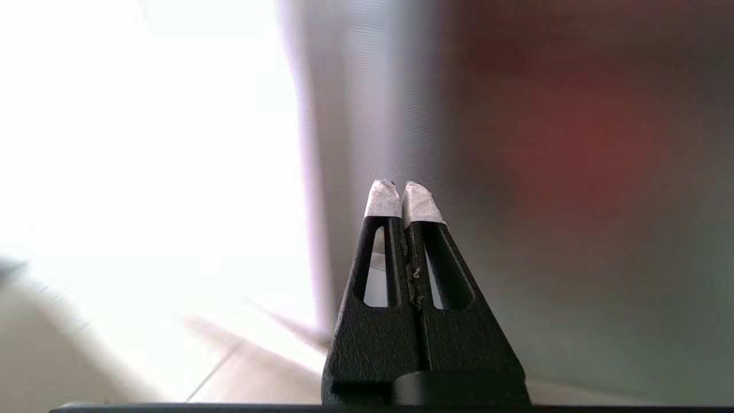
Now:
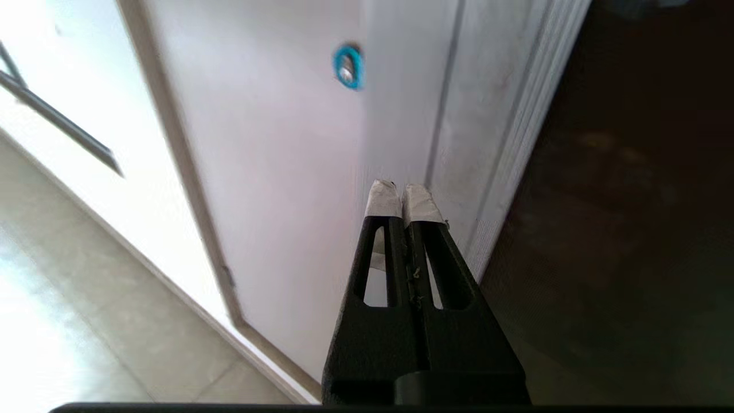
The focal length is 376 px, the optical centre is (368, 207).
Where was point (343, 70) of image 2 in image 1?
out of view
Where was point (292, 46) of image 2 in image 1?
out of view
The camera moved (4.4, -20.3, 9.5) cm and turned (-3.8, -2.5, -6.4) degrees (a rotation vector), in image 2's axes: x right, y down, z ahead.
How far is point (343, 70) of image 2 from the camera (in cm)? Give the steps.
Same point in image 1: out of view, so can't triangulate
Depth ≈ 42.3 cm
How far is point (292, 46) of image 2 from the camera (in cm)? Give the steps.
Same point in image 1: out of view, so can't triangulate
Depth ≈ 46.6 cm
